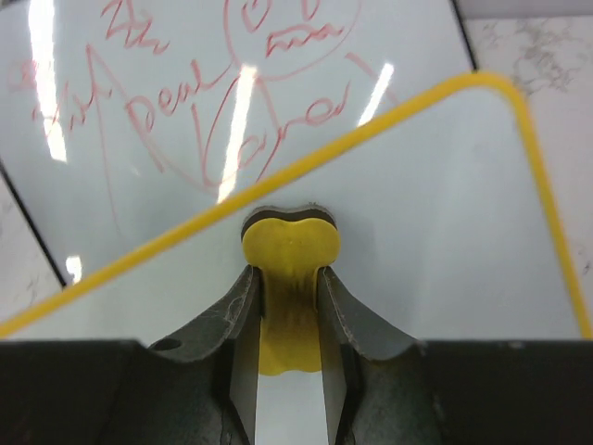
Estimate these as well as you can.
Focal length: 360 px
Compute the depth of the yellow eraser located at (290, 243) in camera coordinates. Approx. 13.2cm
Which is at less depth: the point at (191, 334) or the point at (293, 221)? The point at (191, 334)
What distance separates the point at (173, 16) from the camera? Approx. 30.0cm
